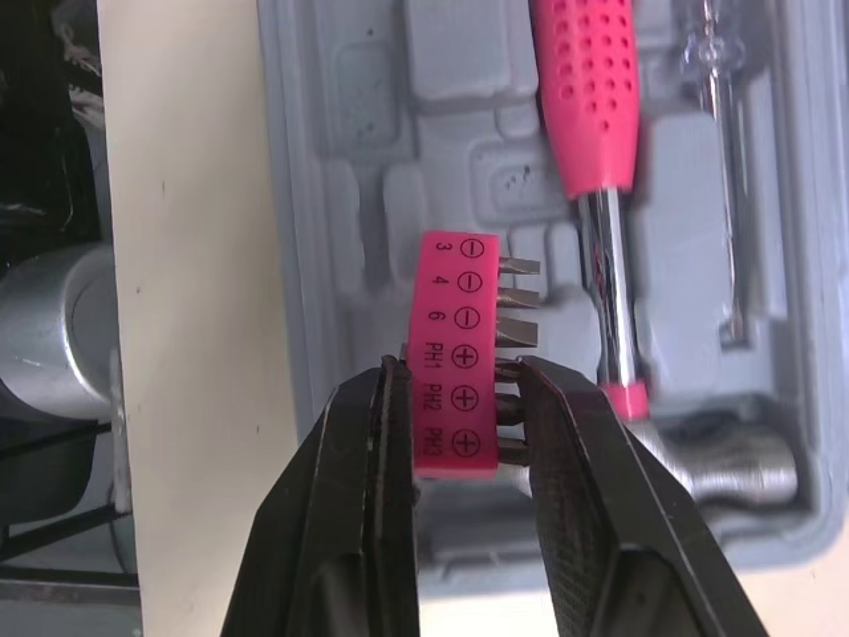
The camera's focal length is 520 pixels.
Measure the width of the pink bit holder at <457, 352> from the image. Use inches. approximately 0.7 inches
distance camera the pink bit holder at <457, 352>
Use inches. approximately 3.9 inches
how long the pink bit holder at <457, 352> in real life
Use inches. approximately 1.9 inches
